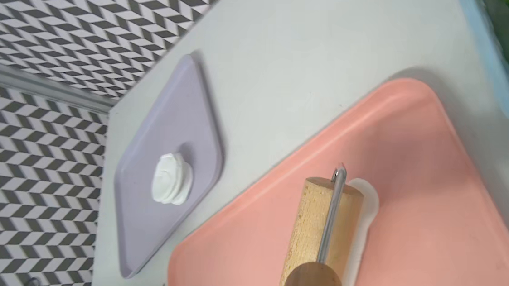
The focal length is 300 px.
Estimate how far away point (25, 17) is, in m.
0.51
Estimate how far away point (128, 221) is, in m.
0.55
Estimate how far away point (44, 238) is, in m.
0.65
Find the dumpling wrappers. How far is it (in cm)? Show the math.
Position in the image: (171, 184)
Opposite edges: (170, 203), (174, 153)
Span in pixels = √((174 − 170)² + (203 − 153)²) = 50 px
Actual span ≈ 6.6 cm
Distance from the camera = focal length × actual span ÷ span in pixels = 300 × 6.6 ÷ 50 = 39.6 cm
